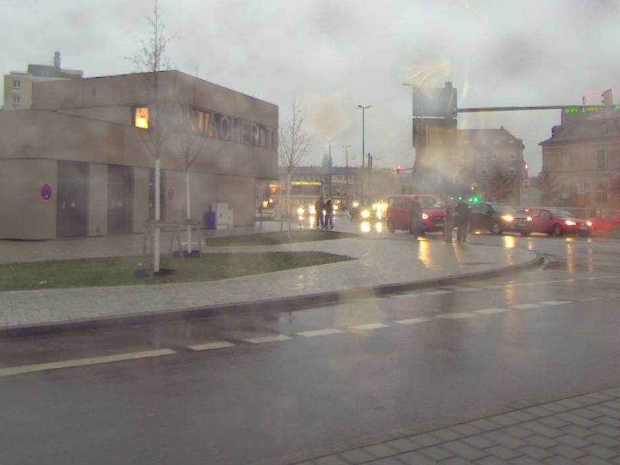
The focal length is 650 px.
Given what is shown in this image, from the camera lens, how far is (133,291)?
10.0 metres

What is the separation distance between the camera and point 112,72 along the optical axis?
31.9 m

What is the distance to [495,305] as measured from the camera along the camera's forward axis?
9.22m

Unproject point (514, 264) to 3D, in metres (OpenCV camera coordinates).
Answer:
(4.54, 0.67, 15.19)

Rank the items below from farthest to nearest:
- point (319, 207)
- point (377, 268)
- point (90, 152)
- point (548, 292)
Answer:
point (319, 207) → point (90, 152) → point (377, 268) → point (548, 292)

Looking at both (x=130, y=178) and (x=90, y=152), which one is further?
(x=130, y=178)

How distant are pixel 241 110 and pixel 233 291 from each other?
29123 millimetres

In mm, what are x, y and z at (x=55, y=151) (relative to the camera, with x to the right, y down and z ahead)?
(-9402, -2870, 23399)

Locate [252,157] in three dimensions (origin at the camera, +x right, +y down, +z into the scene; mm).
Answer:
(-3520, -4382, 39393)

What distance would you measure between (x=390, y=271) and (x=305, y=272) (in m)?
1.69

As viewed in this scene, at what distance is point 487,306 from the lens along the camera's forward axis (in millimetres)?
9154

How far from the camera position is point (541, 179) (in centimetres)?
6641

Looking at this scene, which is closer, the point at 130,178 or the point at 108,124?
the point at 108,124

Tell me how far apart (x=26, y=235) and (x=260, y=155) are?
19744 millimetres

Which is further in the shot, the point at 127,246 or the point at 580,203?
the point at 580,203

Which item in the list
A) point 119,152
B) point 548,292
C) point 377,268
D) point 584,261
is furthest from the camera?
point 584,261

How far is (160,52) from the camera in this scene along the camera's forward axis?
520 inches

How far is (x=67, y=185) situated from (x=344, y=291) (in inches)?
646

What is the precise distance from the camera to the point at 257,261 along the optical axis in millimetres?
15935

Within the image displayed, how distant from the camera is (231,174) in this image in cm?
3705

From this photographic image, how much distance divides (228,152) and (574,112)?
123 ft

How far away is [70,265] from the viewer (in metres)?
16.0

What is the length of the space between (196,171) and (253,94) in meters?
8.37
